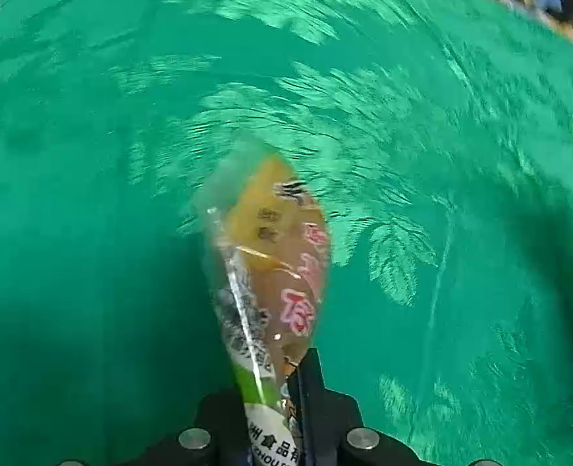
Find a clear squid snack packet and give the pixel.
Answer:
[272, 264]

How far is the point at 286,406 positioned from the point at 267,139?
145mm

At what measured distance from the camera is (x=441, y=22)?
0.369 m

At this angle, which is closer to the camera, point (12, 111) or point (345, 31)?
point (12, 111)

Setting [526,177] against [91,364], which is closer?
[91,364]

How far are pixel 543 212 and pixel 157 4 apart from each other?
1.017 ft

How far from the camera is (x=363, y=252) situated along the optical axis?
17.3cm

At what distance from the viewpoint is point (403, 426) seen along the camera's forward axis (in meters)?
0.133

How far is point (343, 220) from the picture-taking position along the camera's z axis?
180 mm

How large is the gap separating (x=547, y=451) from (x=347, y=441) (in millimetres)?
134

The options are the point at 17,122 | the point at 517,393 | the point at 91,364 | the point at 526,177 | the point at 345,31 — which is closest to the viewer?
the point at 91,364

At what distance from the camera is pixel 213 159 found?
7.24 inches

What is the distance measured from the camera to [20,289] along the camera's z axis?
0.129m

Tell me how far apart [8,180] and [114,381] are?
0.107 meters

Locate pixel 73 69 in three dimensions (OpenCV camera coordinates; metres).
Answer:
(-0.125, -0.099, 0.203)

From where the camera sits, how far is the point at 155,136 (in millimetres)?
185

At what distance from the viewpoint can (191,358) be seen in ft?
0.432

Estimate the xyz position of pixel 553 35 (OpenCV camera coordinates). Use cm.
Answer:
(47.0, -35.5, 54.0)
